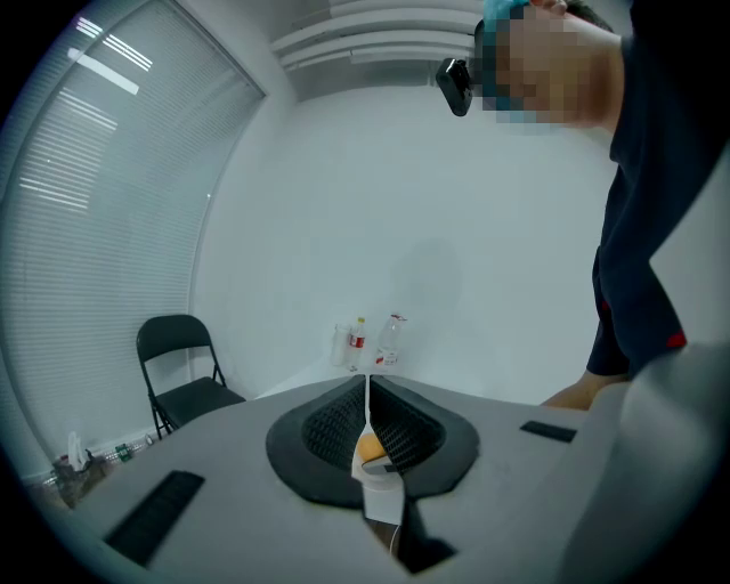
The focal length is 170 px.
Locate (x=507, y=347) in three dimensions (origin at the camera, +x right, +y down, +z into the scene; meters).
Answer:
(0.634, 0.251, 0.631)

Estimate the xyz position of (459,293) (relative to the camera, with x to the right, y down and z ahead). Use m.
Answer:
(0.404, 0.008, 0.699)

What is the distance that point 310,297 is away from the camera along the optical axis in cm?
86.4

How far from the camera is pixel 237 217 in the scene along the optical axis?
999 millimetres

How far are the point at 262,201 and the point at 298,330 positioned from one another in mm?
903

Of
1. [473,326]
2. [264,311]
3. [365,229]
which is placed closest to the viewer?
[473,326]

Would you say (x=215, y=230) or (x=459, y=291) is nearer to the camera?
(x=459, y=291)

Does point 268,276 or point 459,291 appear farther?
point 268,276

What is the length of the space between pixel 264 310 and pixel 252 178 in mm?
981

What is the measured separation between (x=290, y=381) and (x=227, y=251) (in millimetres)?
963

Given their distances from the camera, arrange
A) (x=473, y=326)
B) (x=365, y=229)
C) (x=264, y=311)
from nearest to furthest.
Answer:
(x=473, y=326)
(x=365, y=229)
(x=264, y=311)

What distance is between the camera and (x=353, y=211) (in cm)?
83.7

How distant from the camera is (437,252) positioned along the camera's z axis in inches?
28.71

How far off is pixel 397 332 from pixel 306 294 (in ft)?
1.632

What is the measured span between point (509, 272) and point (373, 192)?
0.762 metres

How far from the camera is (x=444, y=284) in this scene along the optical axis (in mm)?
716

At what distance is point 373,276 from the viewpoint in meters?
0.793

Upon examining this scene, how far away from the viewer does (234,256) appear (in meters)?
1.019

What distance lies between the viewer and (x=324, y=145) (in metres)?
0.916

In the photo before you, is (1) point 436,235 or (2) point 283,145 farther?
(2) point 283,145

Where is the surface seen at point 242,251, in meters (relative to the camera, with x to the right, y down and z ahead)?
(-0.841, -0.274, 1.006)

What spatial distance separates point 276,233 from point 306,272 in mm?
343

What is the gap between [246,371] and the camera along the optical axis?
95.4 cm
